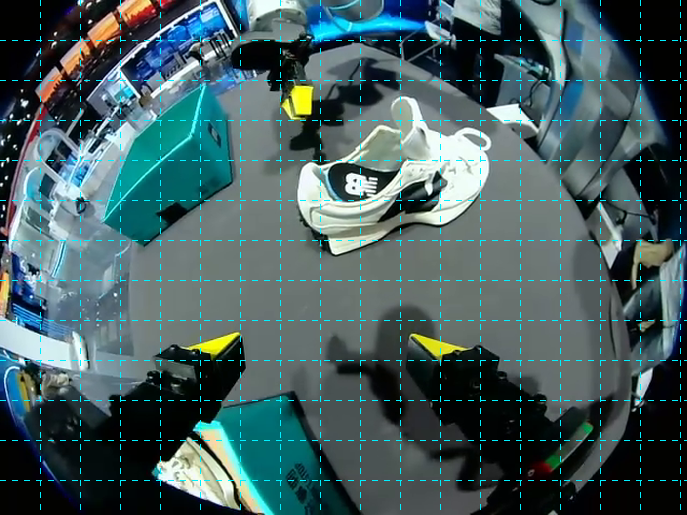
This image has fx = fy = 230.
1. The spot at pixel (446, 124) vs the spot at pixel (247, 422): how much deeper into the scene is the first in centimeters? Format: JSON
{"answer_cm": 21}
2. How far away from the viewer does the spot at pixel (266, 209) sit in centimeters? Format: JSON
{"answer_cm": 36}
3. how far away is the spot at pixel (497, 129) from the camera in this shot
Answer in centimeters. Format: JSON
{"answer_cm": 34}
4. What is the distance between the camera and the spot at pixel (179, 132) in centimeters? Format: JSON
{"answer_cm": 51}
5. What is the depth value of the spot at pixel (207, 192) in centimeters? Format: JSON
{"answer_cm": 40}
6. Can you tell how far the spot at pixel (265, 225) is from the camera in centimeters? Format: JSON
{"answer_cm": 35}
